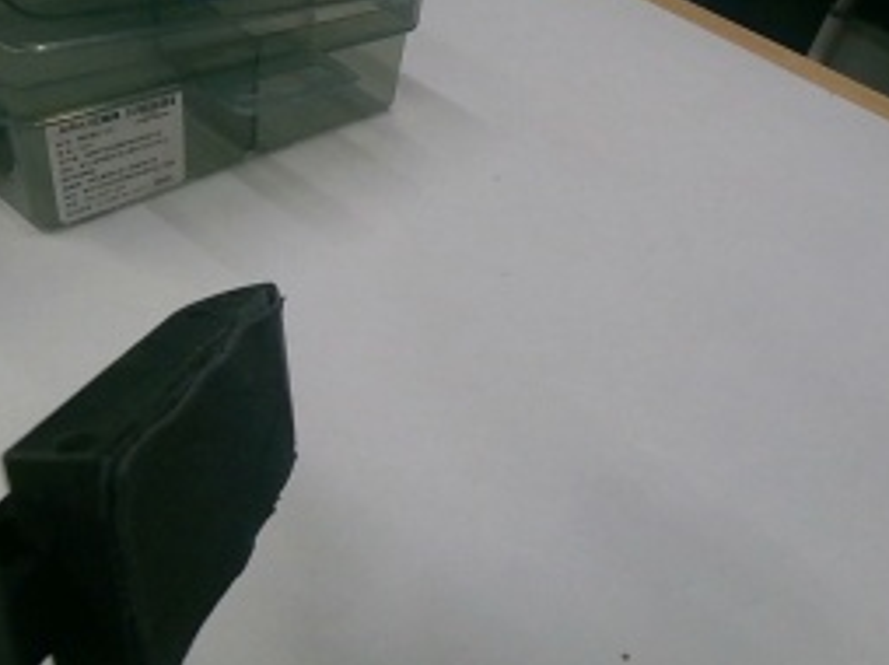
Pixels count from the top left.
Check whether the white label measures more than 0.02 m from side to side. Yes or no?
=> yes
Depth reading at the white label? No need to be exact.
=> roughly 0.19 m
